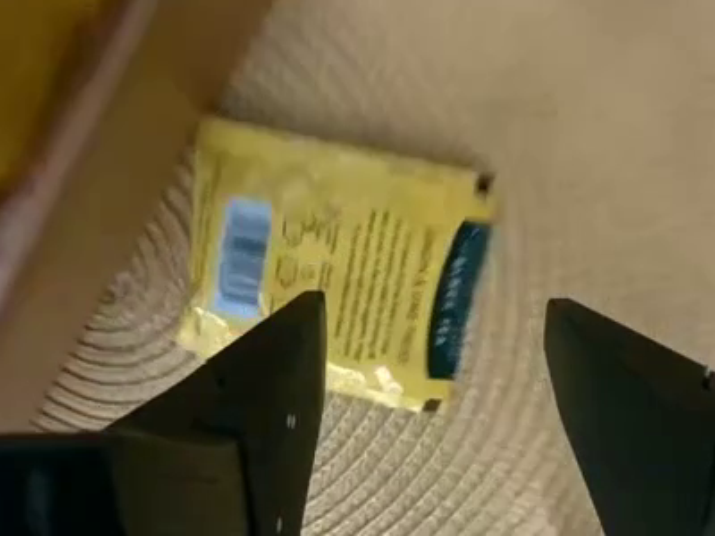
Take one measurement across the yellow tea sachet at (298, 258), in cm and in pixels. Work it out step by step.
Real span ~ 7.5 cm
Edge pixels: (192, 234), (471, 298)
Apparent span = sqrt((471 - 192)**2 + (298 - 234)**2) = 286 px
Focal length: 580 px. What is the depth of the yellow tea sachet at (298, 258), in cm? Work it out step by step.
Depth = focal length * real span / apparent span = 580 * 7.5 / 286 = 15.2 cm
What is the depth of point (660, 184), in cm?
13.9
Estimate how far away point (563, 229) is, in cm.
14.4
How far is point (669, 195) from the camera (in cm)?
14.0
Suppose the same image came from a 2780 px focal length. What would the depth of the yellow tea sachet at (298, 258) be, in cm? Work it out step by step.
Depth = focal length * real span / apparent span = 2780 * 7.5 / 286 = 72.9 cm
